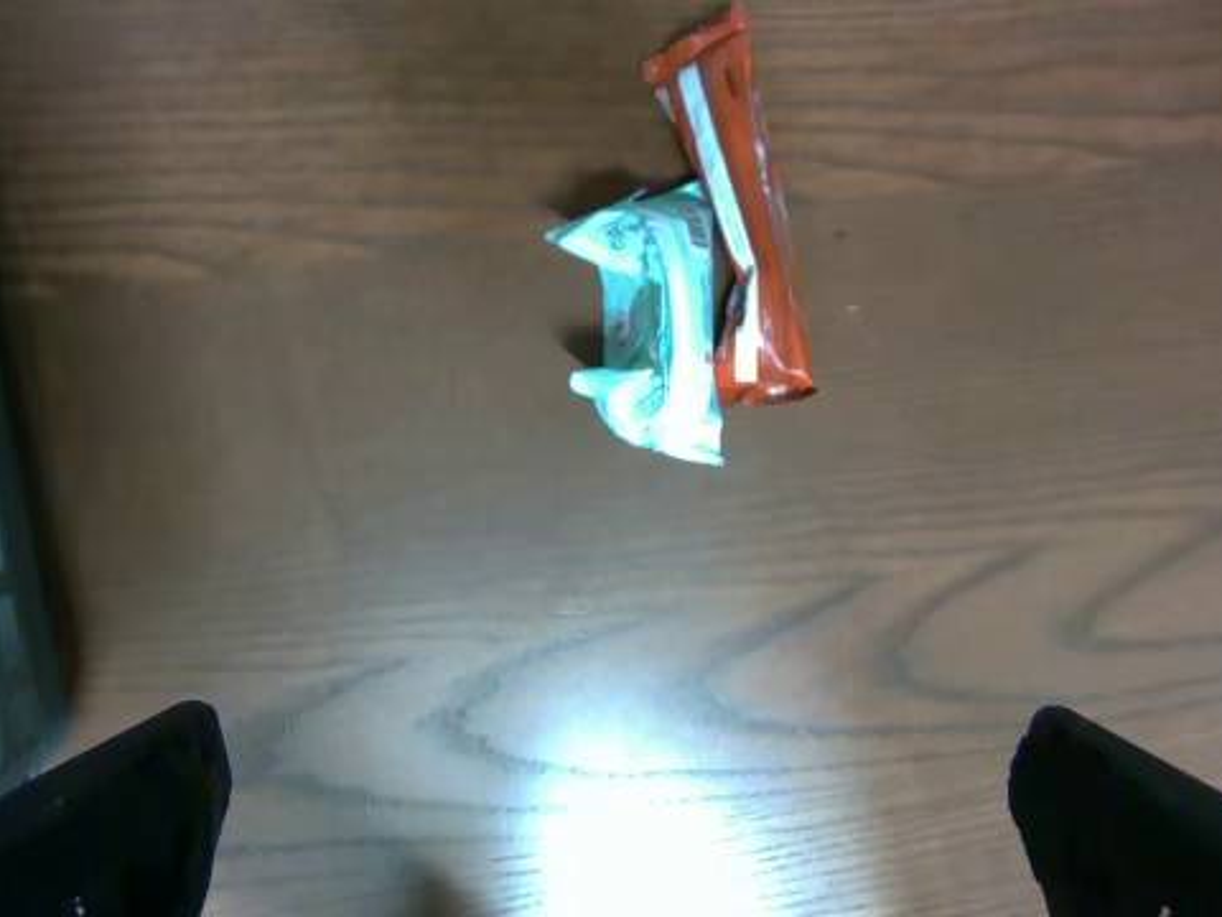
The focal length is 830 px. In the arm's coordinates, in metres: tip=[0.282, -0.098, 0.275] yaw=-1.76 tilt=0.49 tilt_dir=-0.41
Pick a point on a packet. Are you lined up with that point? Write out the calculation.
Packet: at (645, 238)
Spot straight below the gripper: (537, 549)
Error right in the image ≈ 0.040 m
Error up in the image ≈ 0.131 m
Image right, in the arm's axes = (cos(yaw), sin(yaw)) = (cos(-1.76), sin(-1.76)) = (-0.188, -0.982)
Image up, in the arm's axes = (-sin(yaw), cos(yaw)) = (0.982, -0.188)
Move = error right × image right + error up × image up = 0.040 × (-0.188, -0.982) + 0.131 × (0.982, -0.188) = (0.121, -0.064) m
Goal = tip + move = (0.282, -0.098) + (0.121, -0.064) = (0.403, -0.162) m
Distance to move = √(0.121² + (-0.064)²) = 0.137 m
Lined up (within 0.02 m)? 0.137 ≥ 0.02, so no
